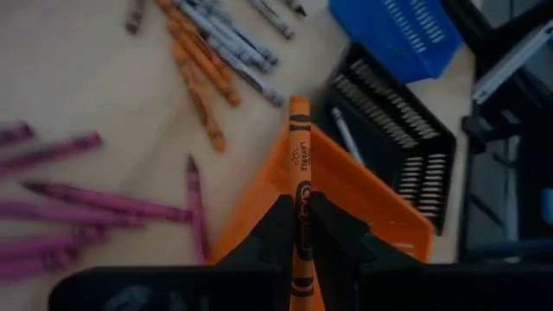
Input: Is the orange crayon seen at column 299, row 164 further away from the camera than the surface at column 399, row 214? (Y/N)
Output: N.
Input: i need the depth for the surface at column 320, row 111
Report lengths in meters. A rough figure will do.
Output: 0.28 m.
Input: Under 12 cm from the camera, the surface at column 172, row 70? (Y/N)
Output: N.
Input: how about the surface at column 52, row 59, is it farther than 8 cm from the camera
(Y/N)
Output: Y.
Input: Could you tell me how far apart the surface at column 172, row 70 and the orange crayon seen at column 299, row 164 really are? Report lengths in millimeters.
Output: 159 mm.
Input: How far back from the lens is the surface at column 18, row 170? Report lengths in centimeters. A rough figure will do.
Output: 15 cm.
